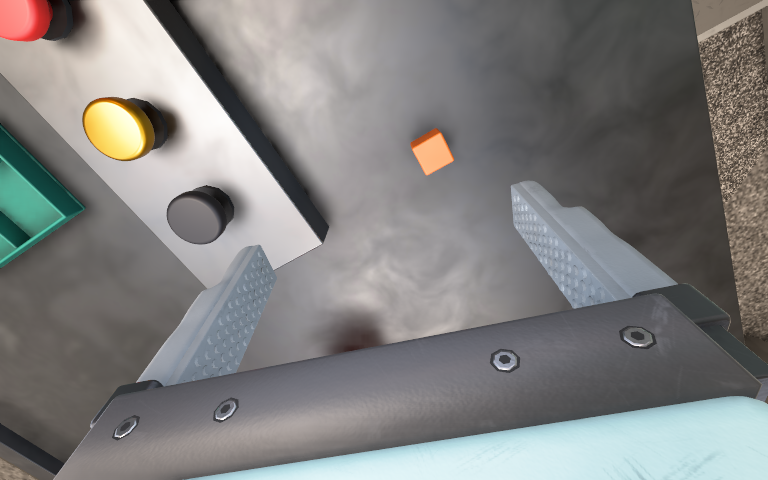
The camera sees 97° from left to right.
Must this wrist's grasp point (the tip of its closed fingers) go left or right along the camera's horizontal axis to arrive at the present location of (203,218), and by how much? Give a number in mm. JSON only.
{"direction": "left", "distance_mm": 144}

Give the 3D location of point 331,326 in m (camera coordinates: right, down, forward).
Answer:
(-0.063, 0.104, 0.411)

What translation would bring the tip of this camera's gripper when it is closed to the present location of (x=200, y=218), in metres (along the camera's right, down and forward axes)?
(-0.146, -0.015, 0.119)

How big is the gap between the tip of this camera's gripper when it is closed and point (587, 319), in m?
0.10

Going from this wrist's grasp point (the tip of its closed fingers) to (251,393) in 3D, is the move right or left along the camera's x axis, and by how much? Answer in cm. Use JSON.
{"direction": "left", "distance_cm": 2.5}

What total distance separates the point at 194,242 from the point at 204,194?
4.1 cm

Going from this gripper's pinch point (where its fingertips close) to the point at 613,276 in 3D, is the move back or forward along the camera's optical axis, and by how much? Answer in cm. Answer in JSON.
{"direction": "back", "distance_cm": 7.0}

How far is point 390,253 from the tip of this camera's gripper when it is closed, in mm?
216

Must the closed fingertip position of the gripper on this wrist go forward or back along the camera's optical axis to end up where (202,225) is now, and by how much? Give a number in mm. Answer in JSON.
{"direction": "forward", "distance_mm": 121}

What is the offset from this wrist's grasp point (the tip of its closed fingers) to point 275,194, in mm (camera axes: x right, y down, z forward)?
(-95, -37, 144)

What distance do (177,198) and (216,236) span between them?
40mm

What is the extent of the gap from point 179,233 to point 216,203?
40 mm

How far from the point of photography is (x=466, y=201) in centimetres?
34.2

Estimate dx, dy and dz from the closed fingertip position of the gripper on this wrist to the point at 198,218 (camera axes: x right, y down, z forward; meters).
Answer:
(-0.148, -0.015, 0.119)

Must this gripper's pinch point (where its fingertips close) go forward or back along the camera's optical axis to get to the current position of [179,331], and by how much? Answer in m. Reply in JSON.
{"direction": "back", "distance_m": 0.042}

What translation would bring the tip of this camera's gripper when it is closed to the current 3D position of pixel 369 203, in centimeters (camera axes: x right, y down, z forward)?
(-1.5, -3.4, 19.0)

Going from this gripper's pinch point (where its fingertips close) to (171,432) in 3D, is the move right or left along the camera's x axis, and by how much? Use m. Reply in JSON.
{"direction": "left", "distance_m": 0.039}

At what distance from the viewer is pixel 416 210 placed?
1.135ft

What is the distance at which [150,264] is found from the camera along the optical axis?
374 millimetres

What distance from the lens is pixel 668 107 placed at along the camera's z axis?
11.93 inches
